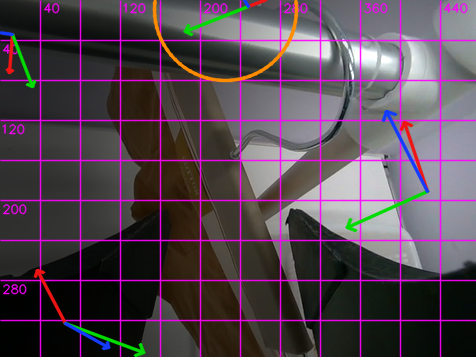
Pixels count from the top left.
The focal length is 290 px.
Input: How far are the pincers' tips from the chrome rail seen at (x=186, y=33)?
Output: 3.9 inches
